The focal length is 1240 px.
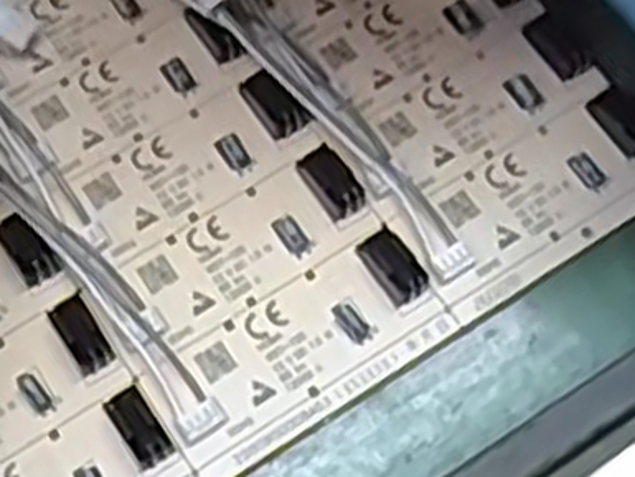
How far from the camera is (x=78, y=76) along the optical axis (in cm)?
29.2

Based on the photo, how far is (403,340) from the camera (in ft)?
0.885

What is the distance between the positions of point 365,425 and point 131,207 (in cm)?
7.2

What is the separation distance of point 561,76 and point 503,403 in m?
0.081

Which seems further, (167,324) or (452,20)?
(452,20)

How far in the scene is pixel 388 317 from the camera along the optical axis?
27.2 centimetres

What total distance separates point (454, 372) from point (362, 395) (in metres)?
0.021

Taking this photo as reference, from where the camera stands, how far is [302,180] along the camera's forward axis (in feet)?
0.930

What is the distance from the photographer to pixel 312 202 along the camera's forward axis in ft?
0.922

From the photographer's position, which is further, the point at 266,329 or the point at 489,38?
the point at 489,38

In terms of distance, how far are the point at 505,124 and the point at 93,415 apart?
0.379 feet

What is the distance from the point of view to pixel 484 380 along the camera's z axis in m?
0.268

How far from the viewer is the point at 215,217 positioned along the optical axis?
0.279 meters

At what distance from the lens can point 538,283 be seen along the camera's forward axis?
0.277 metres

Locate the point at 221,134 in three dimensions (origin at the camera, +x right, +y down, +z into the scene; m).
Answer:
(-0.022, -0.024, 0.288)

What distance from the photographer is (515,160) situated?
0.288 meters

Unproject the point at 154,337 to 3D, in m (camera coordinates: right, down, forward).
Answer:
(-0.035, 0.021, 0.265)

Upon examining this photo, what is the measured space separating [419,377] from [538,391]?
0.026 m

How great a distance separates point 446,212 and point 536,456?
6.0 centimetres

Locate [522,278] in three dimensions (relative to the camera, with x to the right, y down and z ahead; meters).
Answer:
(0.045, 0.009, 0.277)
